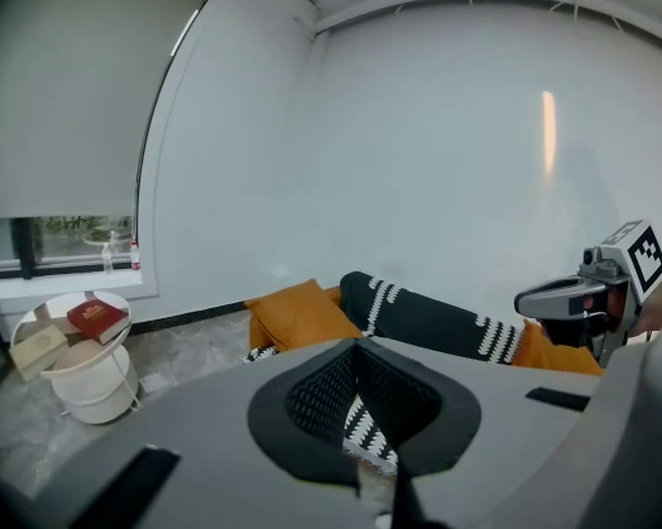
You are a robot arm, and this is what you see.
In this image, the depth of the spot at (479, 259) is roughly 757 millimeters.
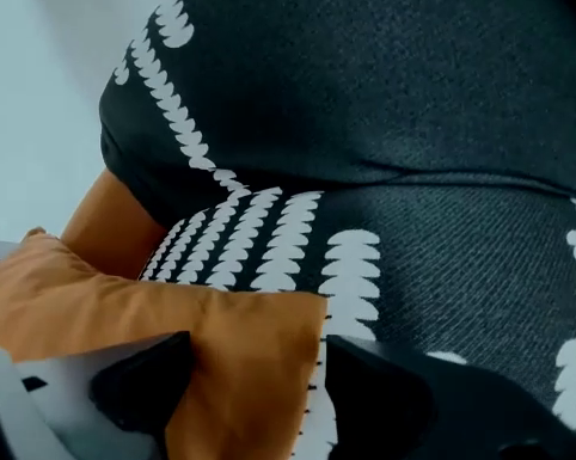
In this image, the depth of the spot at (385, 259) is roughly 144 millimeters.
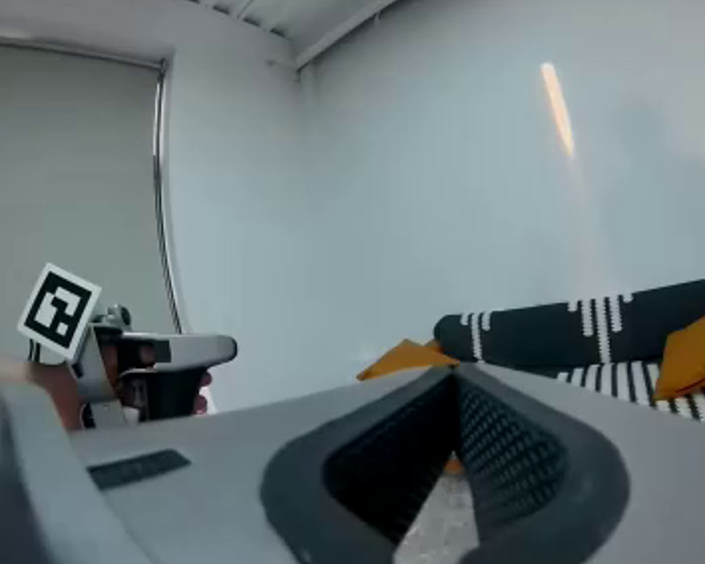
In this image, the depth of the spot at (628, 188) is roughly 889 millimeters.
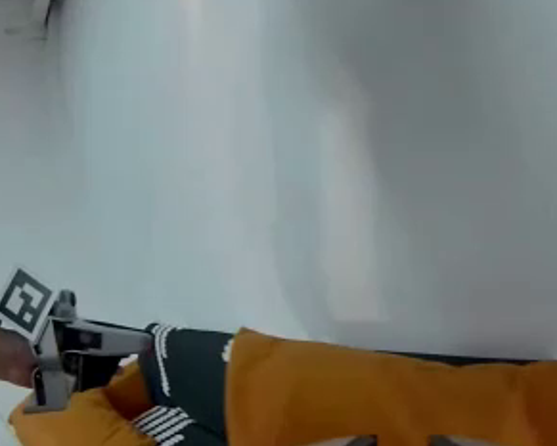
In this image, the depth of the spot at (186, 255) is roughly 767 millimeters.
